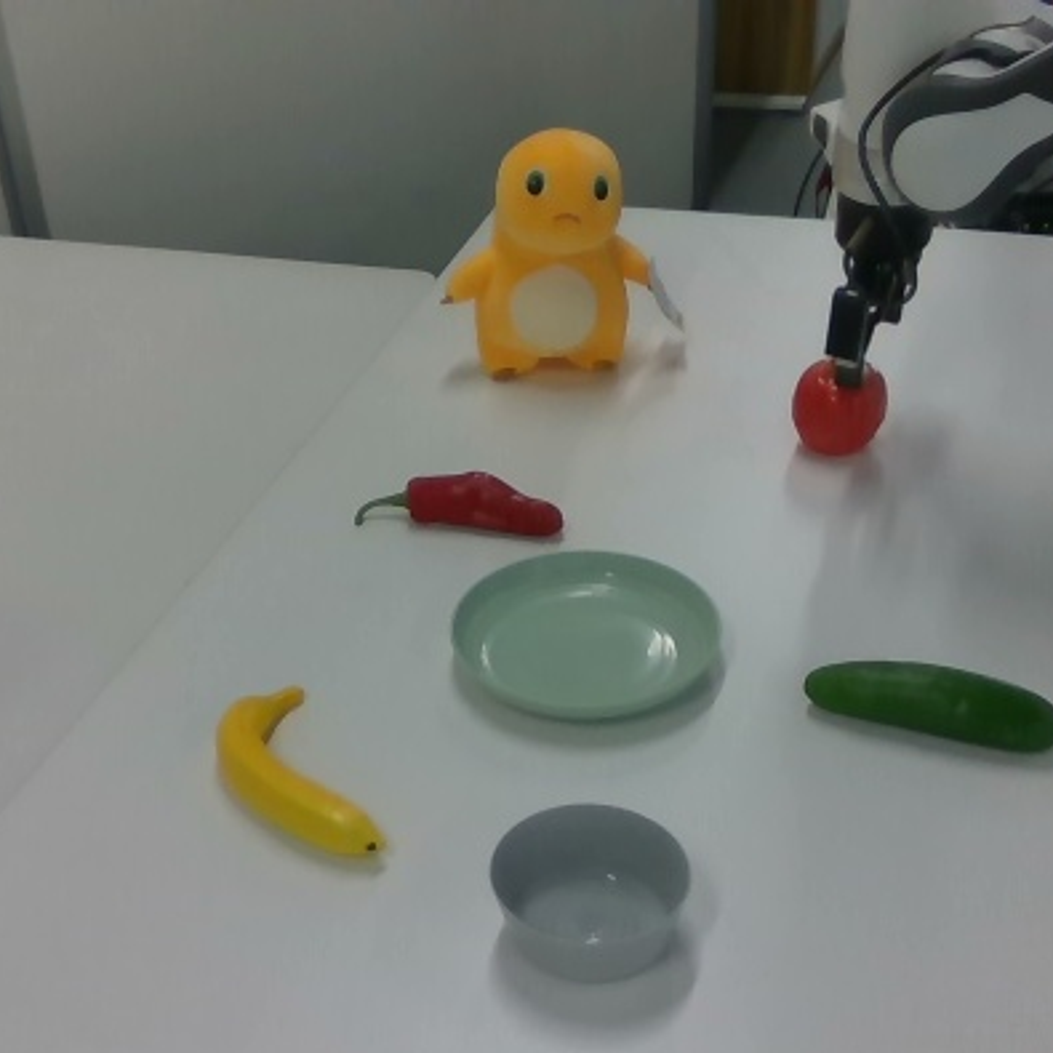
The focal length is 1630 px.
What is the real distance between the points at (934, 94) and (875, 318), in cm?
26.4
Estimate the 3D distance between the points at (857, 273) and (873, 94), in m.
0.160
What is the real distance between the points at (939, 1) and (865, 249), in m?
0.208
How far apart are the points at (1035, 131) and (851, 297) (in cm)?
25.4
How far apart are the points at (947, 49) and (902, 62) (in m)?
0.031
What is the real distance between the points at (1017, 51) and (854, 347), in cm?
27.2
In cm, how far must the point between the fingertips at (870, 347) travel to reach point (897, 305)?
4.6
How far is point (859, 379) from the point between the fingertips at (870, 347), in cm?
5.1
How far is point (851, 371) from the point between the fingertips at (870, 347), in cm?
6.0
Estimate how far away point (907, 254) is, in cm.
127.5
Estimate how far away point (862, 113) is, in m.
1.195
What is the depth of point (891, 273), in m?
1.307
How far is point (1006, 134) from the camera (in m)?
1.046
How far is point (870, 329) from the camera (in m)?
1.317
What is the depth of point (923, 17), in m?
1.123
